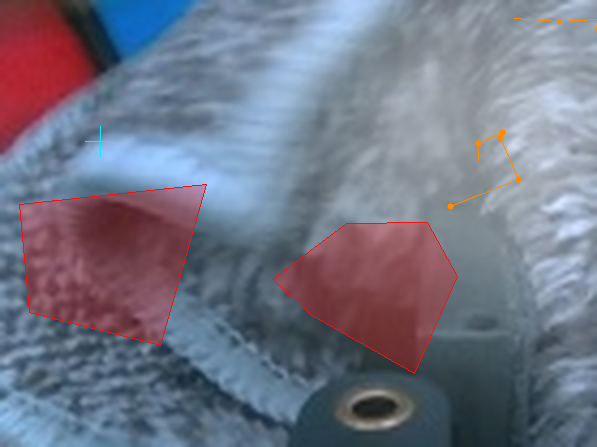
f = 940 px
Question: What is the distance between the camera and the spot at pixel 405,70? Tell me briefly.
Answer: The spot at pixel 405,70 sits about 9.5cm away.

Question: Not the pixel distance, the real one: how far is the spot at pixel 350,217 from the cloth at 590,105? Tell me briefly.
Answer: They're about 2.7cm apart.

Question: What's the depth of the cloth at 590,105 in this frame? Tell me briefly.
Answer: I'd say 9.0cm.

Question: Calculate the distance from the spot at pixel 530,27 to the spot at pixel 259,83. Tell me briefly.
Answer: My estimate is 2.9cm.

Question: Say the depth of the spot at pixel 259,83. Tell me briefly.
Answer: The depth is 8.7cm.

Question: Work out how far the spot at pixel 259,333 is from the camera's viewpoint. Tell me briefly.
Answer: Roughly 10.2cm from the viewpoint.

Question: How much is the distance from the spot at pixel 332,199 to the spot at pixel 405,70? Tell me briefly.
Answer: That's roughly 1.5cm.

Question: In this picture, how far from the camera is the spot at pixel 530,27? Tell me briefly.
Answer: About 9.4cm from the camera.

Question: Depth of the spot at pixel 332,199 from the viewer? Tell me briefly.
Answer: The camera is 9.7cm from the spot at pixel 332,199.

